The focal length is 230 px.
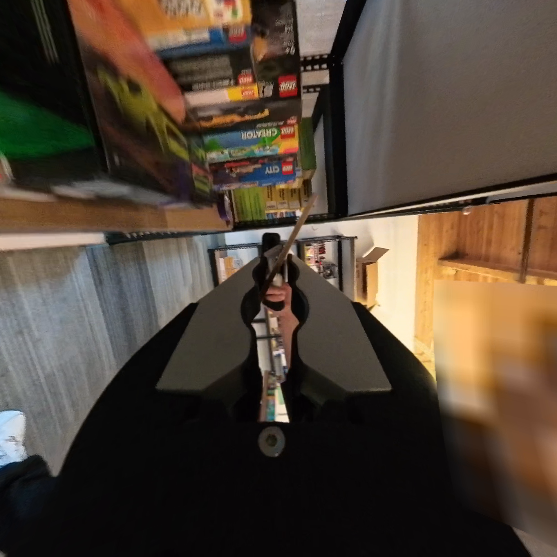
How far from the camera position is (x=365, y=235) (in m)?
3.417

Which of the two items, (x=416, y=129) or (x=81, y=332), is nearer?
(x=416, y=129)

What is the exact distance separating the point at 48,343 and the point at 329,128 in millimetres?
1370

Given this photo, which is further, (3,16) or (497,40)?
(497,40)

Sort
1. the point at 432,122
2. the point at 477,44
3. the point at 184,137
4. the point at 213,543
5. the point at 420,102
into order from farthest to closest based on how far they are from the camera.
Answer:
1. the point at 420,102
2. the point at 432,122
3. the point at 477,44
4. the point at 184,137
5. the point at 213,543

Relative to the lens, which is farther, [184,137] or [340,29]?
[340,29]

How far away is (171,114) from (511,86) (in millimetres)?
415

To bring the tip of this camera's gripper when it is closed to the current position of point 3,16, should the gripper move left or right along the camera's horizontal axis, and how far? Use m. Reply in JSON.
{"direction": "left", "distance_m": 0.147}

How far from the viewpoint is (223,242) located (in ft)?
11.250

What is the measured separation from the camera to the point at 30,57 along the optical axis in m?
0.131

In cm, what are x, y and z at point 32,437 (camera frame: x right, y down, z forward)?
(-80.7, 52.0, 76.5)

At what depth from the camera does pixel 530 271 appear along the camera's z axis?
2.239 m

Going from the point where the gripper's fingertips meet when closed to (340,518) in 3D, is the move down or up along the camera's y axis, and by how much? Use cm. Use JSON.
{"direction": "down", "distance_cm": 5.6}

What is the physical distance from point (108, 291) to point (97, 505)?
1382 mm

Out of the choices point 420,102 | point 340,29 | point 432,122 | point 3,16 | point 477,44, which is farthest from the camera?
point 340,29

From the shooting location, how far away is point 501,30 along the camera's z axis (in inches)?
11.78

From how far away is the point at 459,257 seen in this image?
3390 mm

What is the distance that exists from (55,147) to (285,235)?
3.296 m

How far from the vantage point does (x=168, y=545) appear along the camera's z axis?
0.124ft

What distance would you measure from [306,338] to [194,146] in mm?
342

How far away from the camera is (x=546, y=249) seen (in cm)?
227.7

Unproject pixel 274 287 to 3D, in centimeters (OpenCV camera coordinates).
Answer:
(-0.9, 2.0, 51.8)

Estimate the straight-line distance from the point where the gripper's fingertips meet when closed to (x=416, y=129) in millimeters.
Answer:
536

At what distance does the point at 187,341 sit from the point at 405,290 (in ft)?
13.221

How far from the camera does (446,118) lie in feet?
1.330

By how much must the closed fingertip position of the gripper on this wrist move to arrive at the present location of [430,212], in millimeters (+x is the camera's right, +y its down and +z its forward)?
(751, -312, 1002)

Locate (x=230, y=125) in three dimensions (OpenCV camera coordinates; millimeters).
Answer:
(-92, -296, 452)
